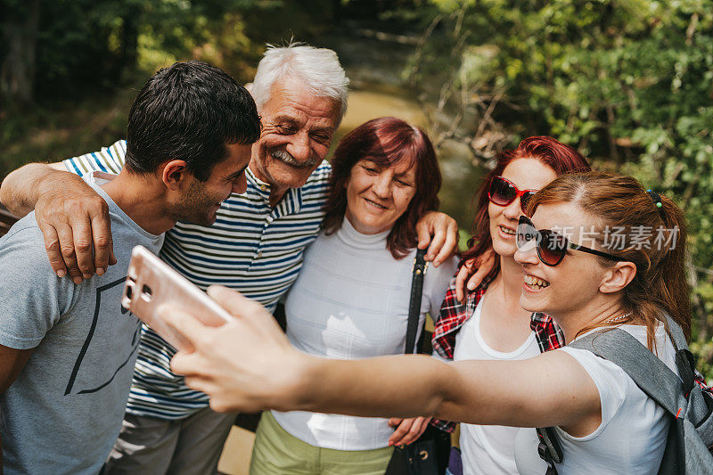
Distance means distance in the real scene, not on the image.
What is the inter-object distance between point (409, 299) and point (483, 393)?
1177mm

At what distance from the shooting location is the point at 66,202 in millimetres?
1404

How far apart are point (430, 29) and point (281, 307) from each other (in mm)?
4595

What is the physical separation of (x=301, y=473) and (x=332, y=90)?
1.61m

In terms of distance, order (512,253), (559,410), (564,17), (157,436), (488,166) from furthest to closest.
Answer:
1. (564,17)
2. (488,166)
3. (157,436)
4. (512,253)
5. (559,410)

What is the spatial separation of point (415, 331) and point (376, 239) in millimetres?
437

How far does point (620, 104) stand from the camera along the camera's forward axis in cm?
539

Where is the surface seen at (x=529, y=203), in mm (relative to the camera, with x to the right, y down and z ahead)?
(548, -107, 1656)

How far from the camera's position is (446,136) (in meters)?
5.10

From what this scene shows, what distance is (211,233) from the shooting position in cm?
205

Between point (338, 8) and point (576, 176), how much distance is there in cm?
1624

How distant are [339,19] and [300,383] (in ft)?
56.0

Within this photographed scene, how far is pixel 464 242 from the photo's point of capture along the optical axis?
4.18 m

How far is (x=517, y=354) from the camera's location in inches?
72.1

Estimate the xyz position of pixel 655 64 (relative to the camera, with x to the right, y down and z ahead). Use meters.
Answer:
(2.67, -1.54, 4.67)

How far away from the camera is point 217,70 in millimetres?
1697

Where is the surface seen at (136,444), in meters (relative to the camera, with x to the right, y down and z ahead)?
(-0.97, 0.91, 2.31)

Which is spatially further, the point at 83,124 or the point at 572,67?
the point at 83,124

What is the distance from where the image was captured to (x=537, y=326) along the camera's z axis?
5.98 feet

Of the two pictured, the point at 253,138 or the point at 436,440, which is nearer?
the point at 253,138

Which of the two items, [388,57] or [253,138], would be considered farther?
[388,57]

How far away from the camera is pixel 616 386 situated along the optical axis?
1.19m

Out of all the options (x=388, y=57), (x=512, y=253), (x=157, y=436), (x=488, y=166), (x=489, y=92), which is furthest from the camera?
(x=388, y=57)
